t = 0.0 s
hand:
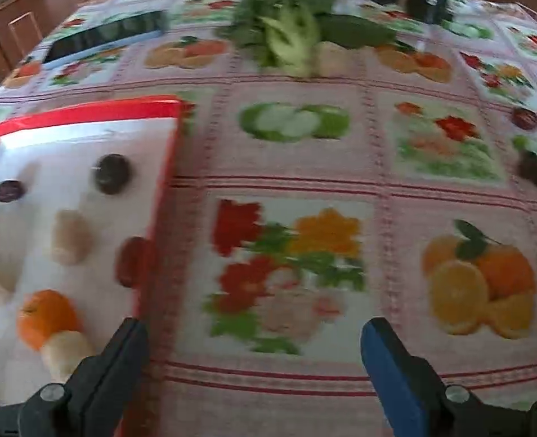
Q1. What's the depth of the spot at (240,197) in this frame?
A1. 22 cm.

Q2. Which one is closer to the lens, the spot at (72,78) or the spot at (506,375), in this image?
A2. The spot at (506,375).

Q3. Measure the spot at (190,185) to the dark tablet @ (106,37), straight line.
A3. 29 cm.

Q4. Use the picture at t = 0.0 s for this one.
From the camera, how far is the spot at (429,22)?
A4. 38 cm.

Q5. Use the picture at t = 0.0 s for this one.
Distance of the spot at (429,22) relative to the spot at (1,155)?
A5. 53 cm.

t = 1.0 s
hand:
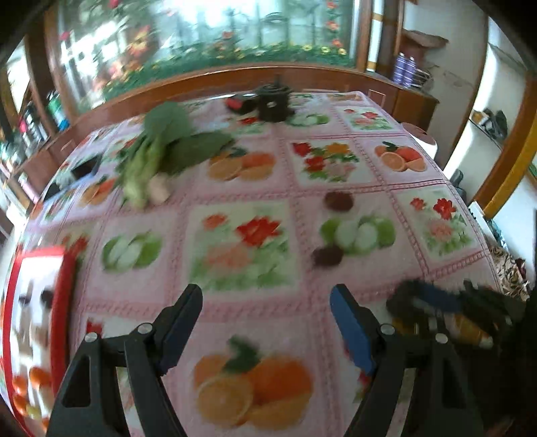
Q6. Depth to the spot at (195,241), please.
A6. 19 cm.

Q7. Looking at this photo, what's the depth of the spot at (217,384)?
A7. 12 cm.

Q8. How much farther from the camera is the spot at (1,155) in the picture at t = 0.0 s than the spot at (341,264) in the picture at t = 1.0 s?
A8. 8 cm.

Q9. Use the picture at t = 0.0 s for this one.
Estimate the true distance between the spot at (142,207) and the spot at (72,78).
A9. 23 cm.

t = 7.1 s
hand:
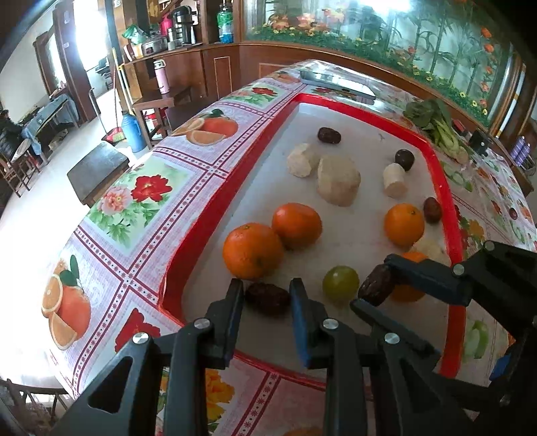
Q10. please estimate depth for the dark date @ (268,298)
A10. 11 cm.

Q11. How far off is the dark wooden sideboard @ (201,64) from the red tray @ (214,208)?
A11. 137 cm.

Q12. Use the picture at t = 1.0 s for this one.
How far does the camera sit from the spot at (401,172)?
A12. 24 cm.

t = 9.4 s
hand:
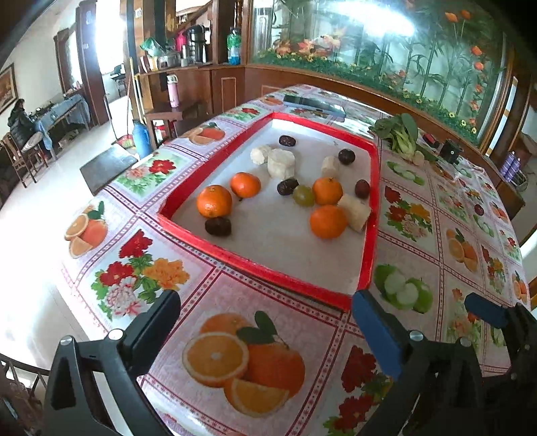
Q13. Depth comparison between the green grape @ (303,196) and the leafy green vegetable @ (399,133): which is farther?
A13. The leafy green vegetable.

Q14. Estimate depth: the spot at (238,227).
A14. 21 cm.

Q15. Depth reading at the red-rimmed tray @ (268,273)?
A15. 15 cm.

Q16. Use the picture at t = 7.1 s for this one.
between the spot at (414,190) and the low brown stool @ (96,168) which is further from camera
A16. The low brown stool @ (96,168).

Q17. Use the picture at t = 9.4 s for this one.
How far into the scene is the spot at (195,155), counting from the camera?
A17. 29 cm.

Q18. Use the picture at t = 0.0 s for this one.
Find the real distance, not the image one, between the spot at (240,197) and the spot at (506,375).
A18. 20 cm.

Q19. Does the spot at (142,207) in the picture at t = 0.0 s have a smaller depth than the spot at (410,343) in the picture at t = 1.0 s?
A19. No.

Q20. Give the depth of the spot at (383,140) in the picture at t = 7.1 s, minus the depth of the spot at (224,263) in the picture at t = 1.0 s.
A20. 6 cm.

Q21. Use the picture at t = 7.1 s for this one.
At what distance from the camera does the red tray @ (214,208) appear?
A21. 14 cm.

